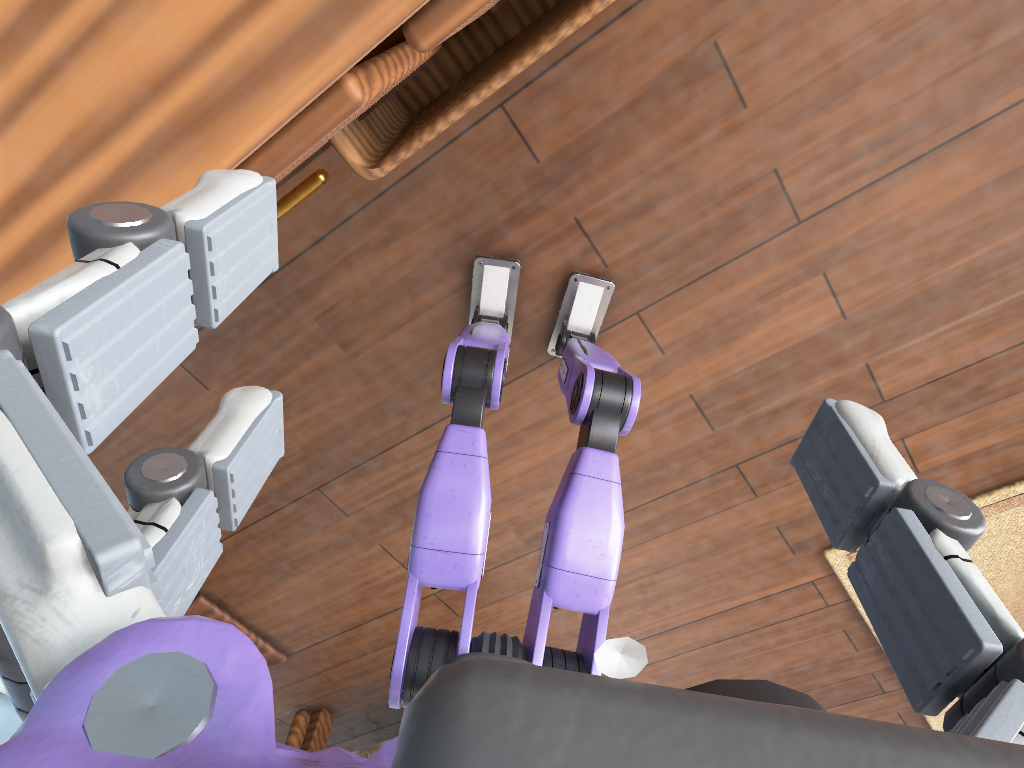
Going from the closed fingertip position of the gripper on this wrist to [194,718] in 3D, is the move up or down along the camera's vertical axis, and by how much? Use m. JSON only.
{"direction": "down", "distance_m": 0.023}

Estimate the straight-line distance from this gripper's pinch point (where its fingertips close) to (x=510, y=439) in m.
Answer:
1.489

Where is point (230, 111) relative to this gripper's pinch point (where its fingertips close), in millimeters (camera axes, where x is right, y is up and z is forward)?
(-222, 205, 329)

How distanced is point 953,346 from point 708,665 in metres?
1.271

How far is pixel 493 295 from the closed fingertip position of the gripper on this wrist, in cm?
123.0

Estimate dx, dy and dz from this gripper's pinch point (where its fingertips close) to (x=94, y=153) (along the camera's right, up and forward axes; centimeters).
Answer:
(-34.1, 18.3, 35.3)

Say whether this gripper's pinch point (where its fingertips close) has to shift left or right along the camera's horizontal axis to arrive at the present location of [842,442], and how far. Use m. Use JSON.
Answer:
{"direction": "right", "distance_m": 0.064}

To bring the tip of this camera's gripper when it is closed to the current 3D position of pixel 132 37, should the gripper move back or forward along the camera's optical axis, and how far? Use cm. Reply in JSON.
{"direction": "forward", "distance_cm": 30.5}

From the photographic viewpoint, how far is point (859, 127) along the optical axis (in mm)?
1177

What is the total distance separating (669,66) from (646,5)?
0.107m

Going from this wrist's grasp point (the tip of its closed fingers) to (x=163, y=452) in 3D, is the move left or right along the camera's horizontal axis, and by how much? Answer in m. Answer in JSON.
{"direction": "left", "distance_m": 0.082}

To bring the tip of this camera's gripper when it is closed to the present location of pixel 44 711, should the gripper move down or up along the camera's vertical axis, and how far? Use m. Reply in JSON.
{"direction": "down", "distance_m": 0.022}

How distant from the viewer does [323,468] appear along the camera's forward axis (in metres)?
1.733

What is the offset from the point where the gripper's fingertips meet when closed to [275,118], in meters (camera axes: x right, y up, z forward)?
(-0.188, 0.201, 0.331)

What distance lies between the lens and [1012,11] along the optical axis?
1.064 m

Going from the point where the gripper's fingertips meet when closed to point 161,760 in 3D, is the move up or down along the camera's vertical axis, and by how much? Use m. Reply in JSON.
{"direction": "down", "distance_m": 0.024}

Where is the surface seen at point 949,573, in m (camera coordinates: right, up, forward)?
(0.074, -0.032, 0.108)

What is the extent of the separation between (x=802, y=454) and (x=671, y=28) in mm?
1164

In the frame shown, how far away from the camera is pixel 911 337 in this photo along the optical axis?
1405 millimetres

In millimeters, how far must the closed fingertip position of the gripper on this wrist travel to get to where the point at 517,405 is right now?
1422
